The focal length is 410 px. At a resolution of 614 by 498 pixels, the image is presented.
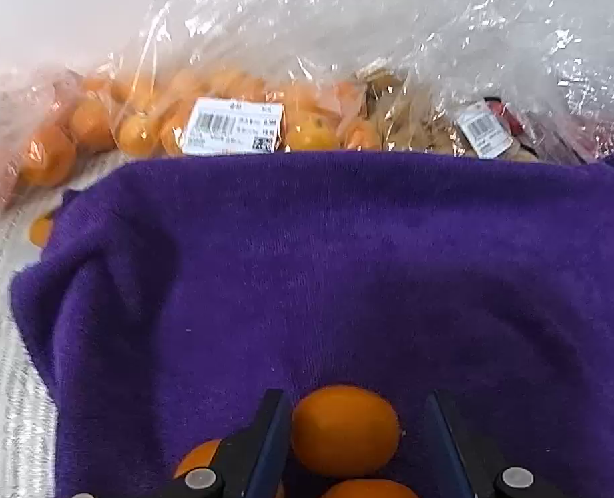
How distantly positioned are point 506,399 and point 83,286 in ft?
0.580

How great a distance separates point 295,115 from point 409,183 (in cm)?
7.6

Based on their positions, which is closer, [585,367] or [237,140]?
[585,367]

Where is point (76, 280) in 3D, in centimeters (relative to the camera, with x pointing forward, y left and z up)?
(13.9, 8.9, -0.9)

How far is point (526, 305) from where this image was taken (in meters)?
0.184

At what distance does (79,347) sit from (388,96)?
0.226 m

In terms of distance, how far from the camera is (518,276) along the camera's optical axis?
198mm

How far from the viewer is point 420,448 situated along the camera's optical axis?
136mm

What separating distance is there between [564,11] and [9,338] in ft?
1.293

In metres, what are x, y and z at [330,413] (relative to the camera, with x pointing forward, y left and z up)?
(0.119, -0.006, -0.050)

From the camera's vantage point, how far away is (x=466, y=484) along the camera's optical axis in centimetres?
6.8

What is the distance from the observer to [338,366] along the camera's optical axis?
15.8cm

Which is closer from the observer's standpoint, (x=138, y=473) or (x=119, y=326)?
(x=138, y=473)

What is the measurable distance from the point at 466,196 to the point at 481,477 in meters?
0.177

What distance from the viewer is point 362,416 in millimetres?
118

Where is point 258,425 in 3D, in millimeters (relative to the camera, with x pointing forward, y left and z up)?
(95, 13, -43)

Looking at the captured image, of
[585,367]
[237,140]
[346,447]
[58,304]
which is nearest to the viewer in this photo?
[346,447]

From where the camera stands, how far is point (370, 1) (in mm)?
246

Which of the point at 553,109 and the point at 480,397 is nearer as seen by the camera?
the point at 480,397

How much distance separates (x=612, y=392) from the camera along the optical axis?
0.488ft

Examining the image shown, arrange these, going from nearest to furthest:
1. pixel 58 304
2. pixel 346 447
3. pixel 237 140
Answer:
pixel 346 447 → pixel 58 304 → pixel 237 140

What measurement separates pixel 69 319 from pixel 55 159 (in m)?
0.139

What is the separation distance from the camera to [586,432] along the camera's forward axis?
0.452 ft
